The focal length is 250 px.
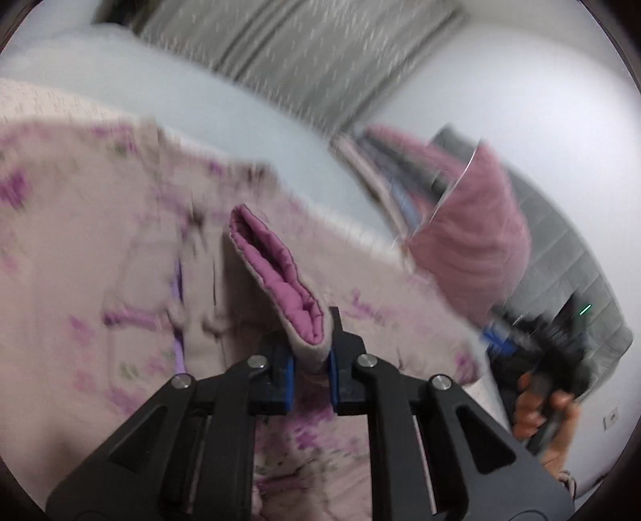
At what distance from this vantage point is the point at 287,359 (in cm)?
8.5

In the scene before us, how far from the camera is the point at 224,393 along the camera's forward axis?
0.063 meters

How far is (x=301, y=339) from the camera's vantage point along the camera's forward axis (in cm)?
9.0

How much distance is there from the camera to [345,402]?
0.224 ft

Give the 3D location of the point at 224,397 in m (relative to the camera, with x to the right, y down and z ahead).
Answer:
(-0.026, 0.040, 0.062)

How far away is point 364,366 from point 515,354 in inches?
10.34

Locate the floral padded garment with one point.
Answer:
(120, 261)

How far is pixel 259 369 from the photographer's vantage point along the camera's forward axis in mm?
76

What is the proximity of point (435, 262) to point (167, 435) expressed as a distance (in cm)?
66.6

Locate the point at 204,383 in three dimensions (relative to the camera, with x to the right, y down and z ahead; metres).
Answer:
(-0.037, 0.041, 0.070)

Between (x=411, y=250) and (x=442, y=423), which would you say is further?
(x=411, y=250)

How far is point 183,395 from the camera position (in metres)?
0.061

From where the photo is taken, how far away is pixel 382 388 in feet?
0.214

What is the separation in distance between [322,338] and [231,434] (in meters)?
0.051

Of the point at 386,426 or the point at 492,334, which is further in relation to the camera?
the point at 492,334

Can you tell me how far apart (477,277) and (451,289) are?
82 millimetres

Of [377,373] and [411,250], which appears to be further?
[411,250]

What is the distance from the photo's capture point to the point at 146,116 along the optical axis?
0.356 meters
